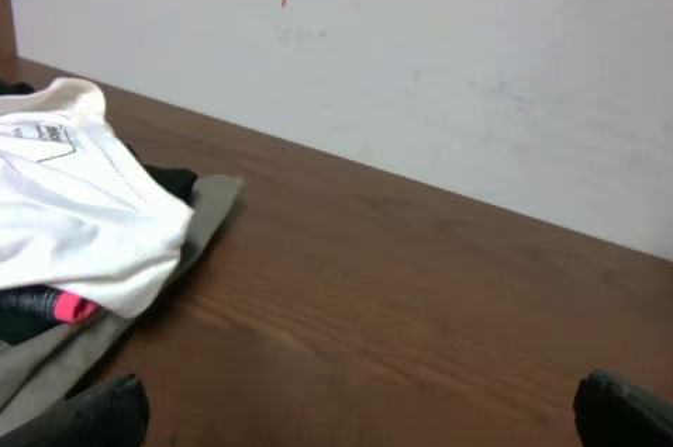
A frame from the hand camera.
Relative to the end effector, the fabric at 20,160 falls on the left.
The gripper's remaining advance to be level with the fabric at 20,160 is 17.5 centimetres.
